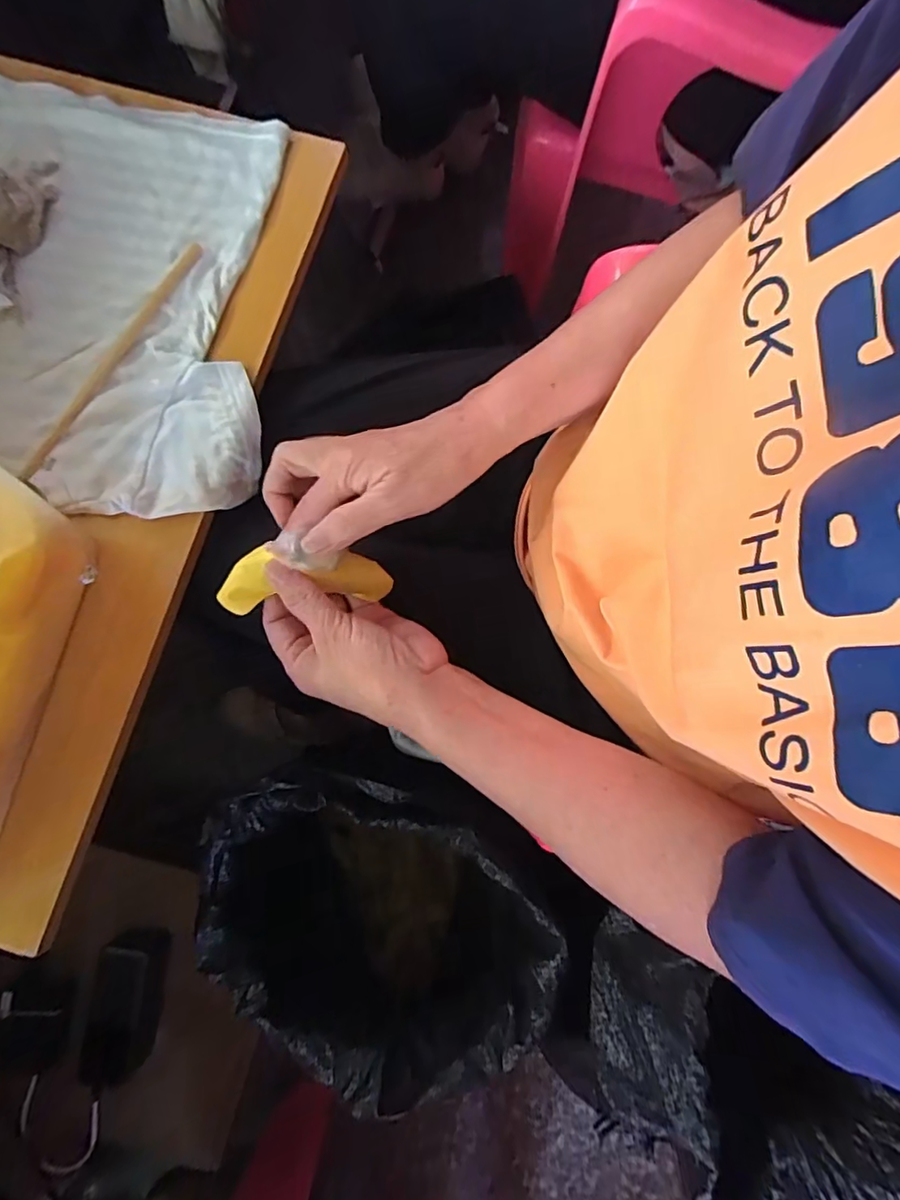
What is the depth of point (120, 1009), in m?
0.567
